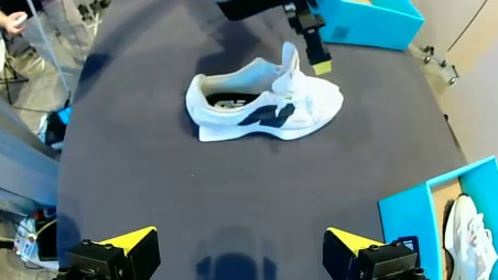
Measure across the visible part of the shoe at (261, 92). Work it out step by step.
Actual size ≈ 13.7 cm
Opposite edges: (250, 63), (277, 136)
Size in the image = √((277 − 250)² + (136 − 63)²) = 78 px
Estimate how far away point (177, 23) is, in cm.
54.9
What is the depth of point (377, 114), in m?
0.460
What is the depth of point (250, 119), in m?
0.375
